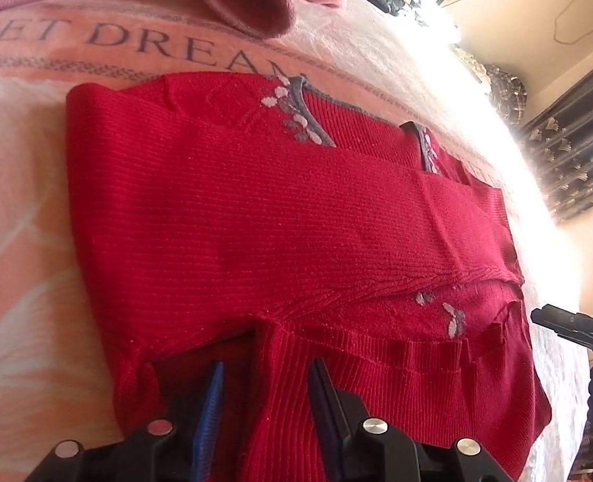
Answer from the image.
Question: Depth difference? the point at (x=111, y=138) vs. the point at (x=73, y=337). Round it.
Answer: Roughly 3 cm.

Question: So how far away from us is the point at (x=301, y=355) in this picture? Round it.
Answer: Roughly 14 cm.

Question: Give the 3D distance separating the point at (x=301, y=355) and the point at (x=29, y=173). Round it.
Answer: Roughly 16 cm.

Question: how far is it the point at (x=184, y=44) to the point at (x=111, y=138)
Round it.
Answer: Roughly 15 cm.

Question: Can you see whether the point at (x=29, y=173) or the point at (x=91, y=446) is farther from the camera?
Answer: The point at (x=29, y=173).

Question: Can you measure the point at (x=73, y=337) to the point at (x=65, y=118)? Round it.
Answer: Roughly 13 cm.

